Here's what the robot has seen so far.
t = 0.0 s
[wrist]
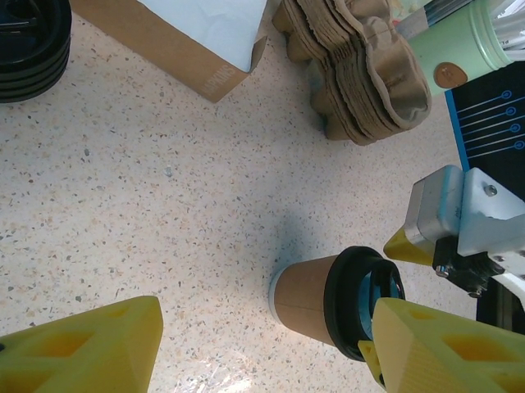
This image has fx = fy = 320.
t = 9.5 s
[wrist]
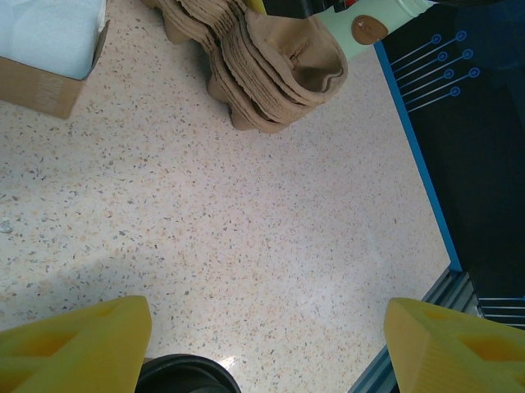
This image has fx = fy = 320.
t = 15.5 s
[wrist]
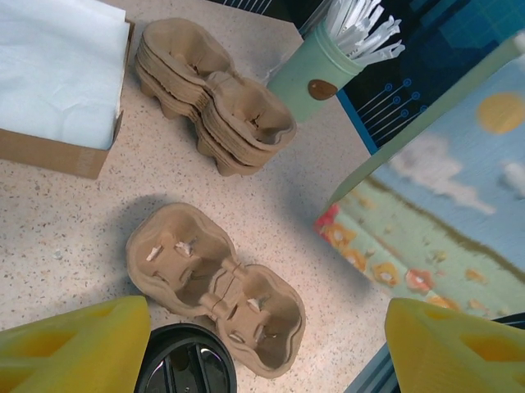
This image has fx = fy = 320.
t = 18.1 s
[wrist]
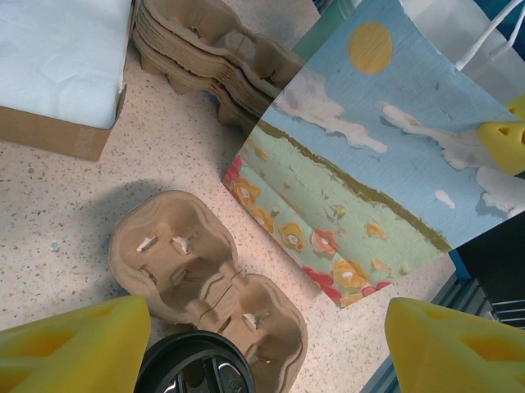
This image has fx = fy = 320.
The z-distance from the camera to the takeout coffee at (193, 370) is 19.3cm.
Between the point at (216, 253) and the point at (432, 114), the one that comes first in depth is the point at (432, 114).
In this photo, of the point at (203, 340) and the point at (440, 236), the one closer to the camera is the point at (203, 340).
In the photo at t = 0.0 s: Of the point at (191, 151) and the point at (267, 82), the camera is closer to the point at (191, 151).
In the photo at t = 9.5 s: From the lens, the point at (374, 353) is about 41.4cm away.
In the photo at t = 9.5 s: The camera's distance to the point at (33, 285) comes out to 20.8cm.
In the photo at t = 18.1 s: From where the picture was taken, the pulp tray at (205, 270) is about 31.2cm away.
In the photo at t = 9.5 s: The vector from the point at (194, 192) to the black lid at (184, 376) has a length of 17.3cm.
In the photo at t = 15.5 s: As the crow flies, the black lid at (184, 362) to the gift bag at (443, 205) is 27.0cm.
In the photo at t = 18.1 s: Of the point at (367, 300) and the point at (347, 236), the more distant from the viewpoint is the point at (367, 300).
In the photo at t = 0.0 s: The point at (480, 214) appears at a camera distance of 14.5cm.
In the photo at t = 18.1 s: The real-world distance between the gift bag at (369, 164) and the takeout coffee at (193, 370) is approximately 20.7cm.
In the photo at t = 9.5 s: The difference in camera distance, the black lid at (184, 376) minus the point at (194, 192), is -14.3cm.
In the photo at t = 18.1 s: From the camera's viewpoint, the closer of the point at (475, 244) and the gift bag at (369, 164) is the gift bag at (369, 164).
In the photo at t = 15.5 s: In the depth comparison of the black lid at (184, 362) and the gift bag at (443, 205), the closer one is the black lid.
